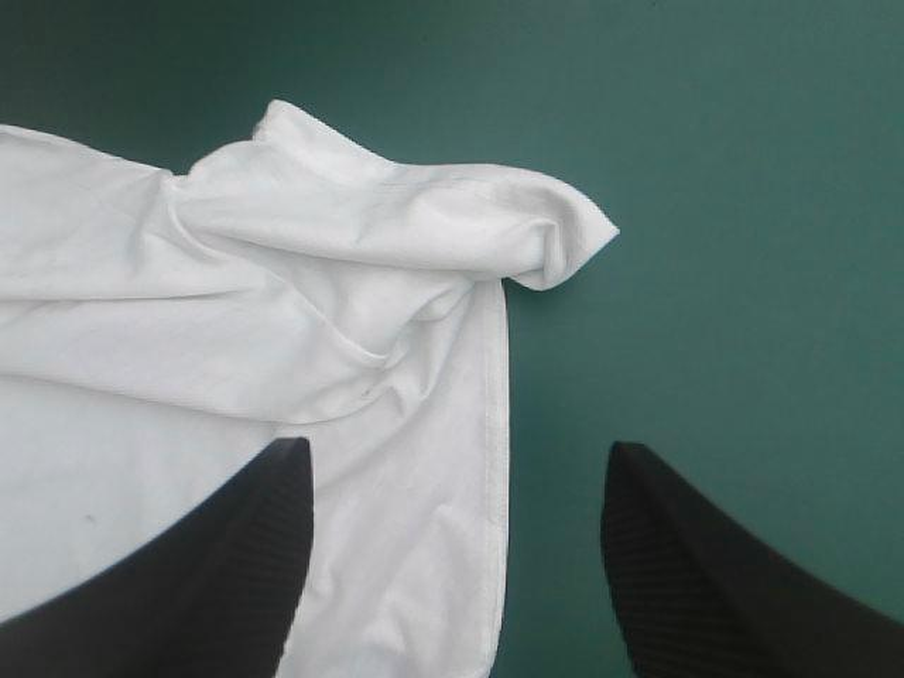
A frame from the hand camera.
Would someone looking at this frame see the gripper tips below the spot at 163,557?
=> no
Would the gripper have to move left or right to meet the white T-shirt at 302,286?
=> left
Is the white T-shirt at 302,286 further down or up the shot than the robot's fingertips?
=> up
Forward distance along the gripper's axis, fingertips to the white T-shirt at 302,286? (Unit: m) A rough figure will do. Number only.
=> 0.20
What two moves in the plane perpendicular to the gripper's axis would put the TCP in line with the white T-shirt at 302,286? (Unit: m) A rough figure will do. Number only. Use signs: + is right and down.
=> -0.07, 0.03
